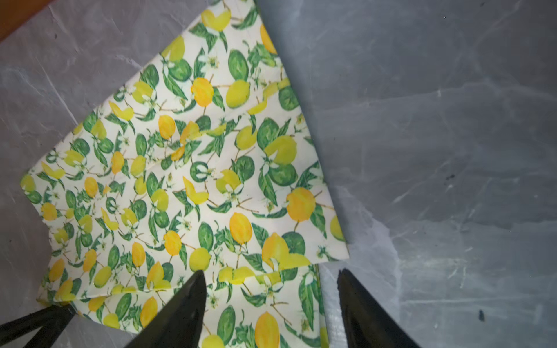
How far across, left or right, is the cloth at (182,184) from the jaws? Left 85 millimeters.
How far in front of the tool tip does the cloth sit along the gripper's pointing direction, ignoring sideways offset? 95 millimeters.
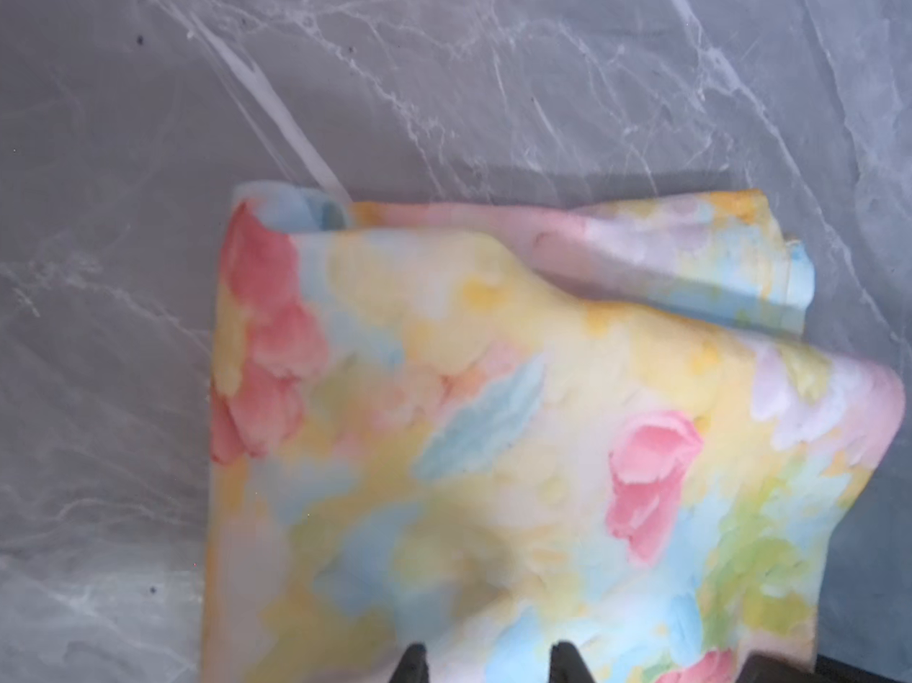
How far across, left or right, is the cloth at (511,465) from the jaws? Right 3 millimeters.
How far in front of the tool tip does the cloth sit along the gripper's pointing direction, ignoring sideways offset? 21 millimeters.
